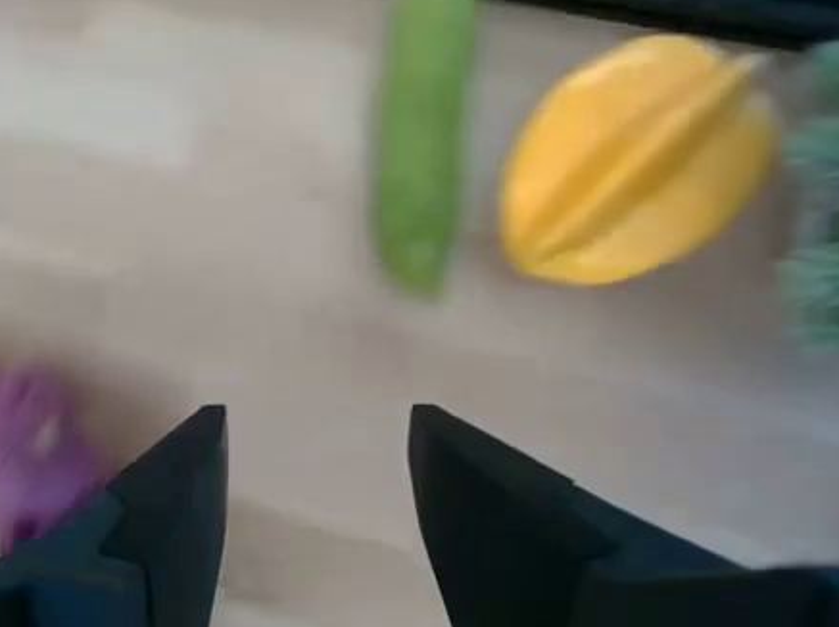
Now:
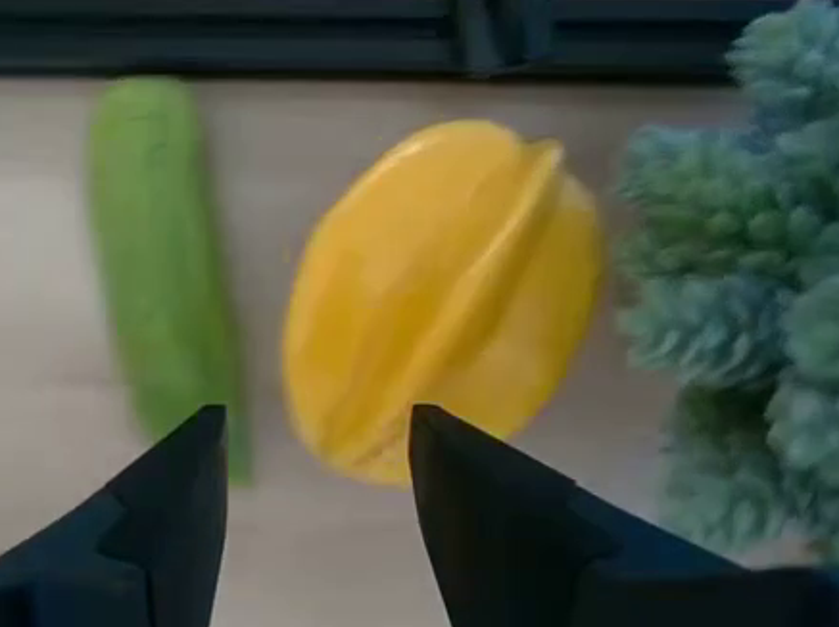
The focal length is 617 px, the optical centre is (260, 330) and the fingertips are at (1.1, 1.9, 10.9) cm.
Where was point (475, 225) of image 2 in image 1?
[665, 105]
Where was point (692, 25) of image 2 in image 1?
out of view
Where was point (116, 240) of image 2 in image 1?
[390, 99]
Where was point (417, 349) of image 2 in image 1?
[604, 181]
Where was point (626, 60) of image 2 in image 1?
out of view
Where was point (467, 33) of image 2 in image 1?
out of view
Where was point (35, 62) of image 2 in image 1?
out of view
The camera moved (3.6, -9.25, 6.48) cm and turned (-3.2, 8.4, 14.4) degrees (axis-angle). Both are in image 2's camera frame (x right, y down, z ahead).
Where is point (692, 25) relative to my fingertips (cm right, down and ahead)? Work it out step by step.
Same point in image 1: out of view, so can't triangulate
Estimated depth: about 18.3 cm
Right of the camera: about 13.0 cm
Down from the camera: about -9.2 cm
From the fingertips = (right, down, depth) - fingertips = (13.0, -9.2, 18.3) - (1.1, 1.9, 10.9) = (11.9, -11.1, 7.4) cm
Would closing now pinch that exact spot? no
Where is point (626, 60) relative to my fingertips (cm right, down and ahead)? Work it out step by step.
Same point in image 1: out of view, so can't triangulate
Estimated depth: about 18.4 cm
Right of the camera: about 11.1 cm
Down from the camera: about -8.2 cm
From the fingertips = (right, down, depth) - fingertips = (11.1, -8.2, 18.4) - (1.1, 1.9, 10.9) = (10.0, -10.1, 7.5) cm
Would closing now pinch that exact spot? no
